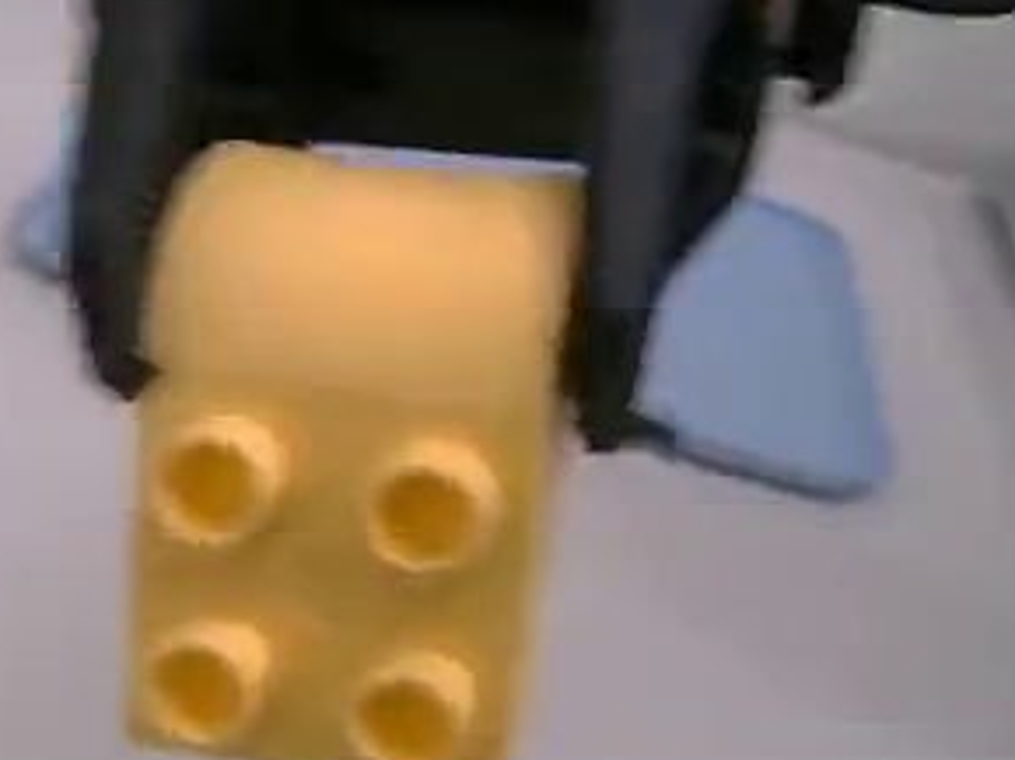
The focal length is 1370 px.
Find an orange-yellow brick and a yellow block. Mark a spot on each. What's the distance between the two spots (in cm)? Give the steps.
Orange-yellow brick: at (344, 618), depth ≈ 10.1 cm
Yellow block: at (344, 316), depth ≈ 9.9 cm
Difference in the image plane ≈ 2.2 cm
Depth difference = 10.1 − 9.9 = 0.2 cm
Total distance = √(difference in the image plane² + depth difference²) = √(2.2² + 0.2²) = 2.2 cm
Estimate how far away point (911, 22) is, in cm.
82.0
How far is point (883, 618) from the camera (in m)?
0.50
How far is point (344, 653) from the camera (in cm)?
10.1
